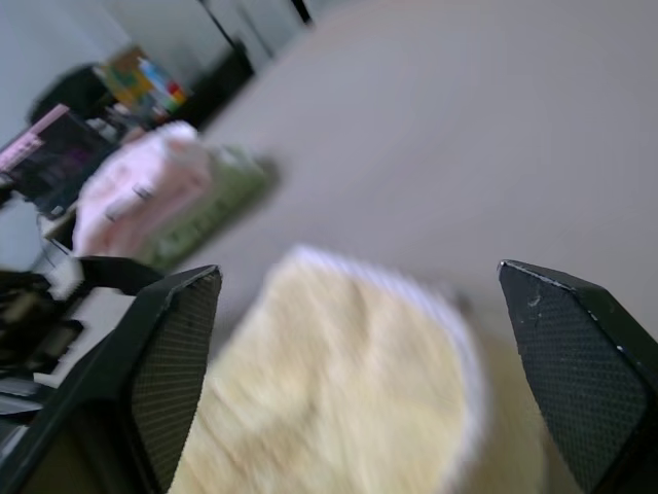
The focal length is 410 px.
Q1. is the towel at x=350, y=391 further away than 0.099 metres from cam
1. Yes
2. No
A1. 1. Yes

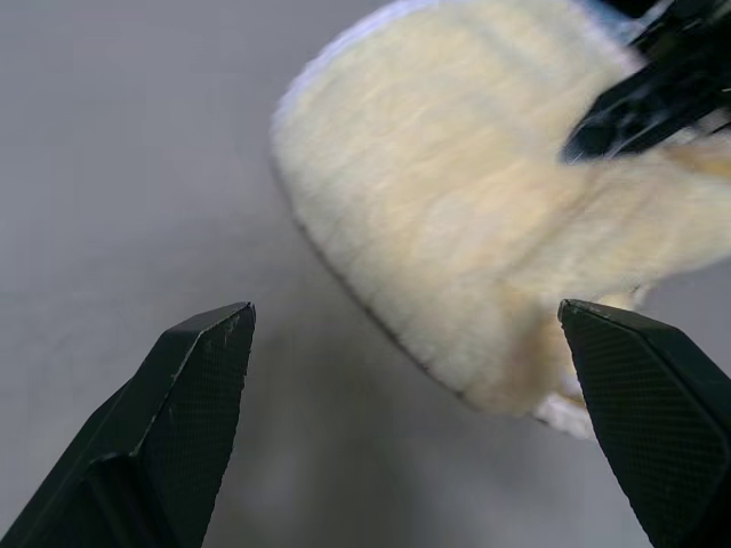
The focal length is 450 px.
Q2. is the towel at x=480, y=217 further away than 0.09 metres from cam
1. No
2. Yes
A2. 2. Yes

